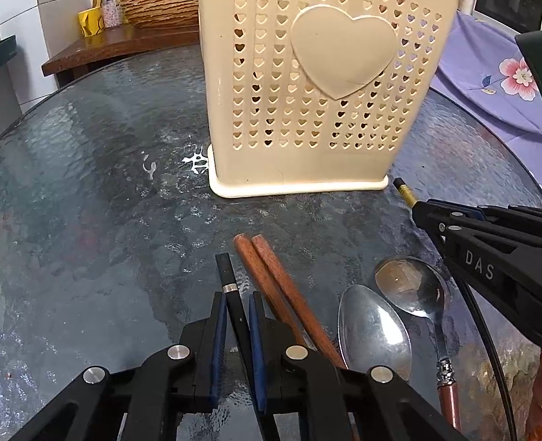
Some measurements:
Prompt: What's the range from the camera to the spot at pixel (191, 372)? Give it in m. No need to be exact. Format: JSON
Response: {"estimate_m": 0.07}

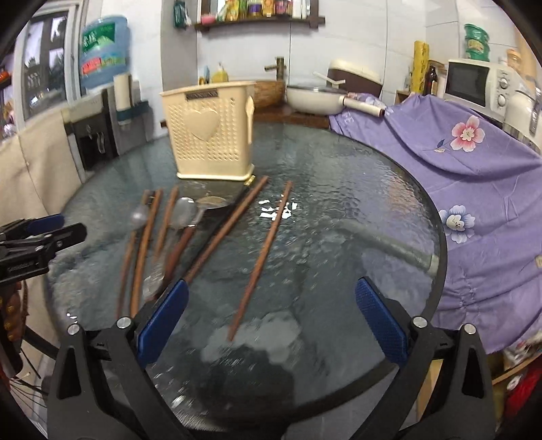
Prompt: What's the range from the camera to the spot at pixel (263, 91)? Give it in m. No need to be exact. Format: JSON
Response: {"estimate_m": 0.79}

